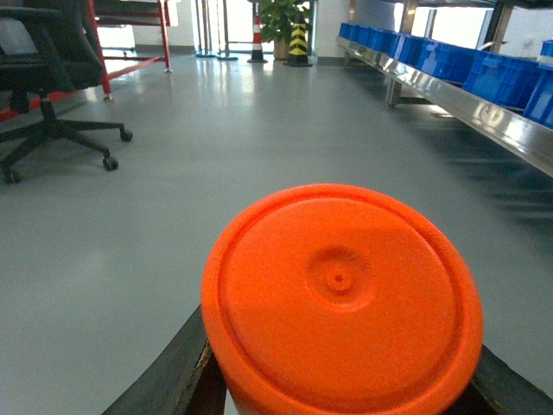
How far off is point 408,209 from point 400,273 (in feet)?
0.047

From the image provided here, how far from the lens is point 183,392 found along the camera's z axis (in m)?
0.060

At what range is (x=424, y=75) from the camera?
1.690 metres

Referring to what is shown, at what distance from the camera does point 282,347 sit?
61mm

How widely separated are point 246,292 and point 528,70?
143.5 cm

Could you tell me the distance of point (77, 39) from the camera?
1.384m

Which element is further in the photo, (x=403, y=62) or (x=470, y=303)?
(x=403, y=62)

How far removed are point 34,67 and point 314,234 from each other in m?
1.609

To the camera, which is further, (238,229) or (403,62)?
(403,62)

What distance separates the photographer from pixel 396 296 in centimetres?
6.4

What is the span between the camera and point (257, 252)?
6.6cm

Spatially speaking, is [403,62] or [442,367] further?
[403,62]

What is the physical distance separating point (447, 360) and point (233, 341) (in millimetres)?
38

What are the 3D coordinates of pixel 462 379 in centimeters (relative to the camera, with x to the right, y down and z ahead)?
(3.2, 2.9, 6.0)

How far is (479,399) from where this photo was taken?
0.063 meters

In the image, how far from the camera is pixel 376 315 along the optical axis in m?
0.063

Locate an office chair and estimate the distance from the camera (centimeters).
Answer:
(57, 73), 131.0 centimeters

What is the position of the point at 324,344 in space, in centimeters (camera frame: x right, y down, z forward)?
(0.8, 2.3, 6.2)
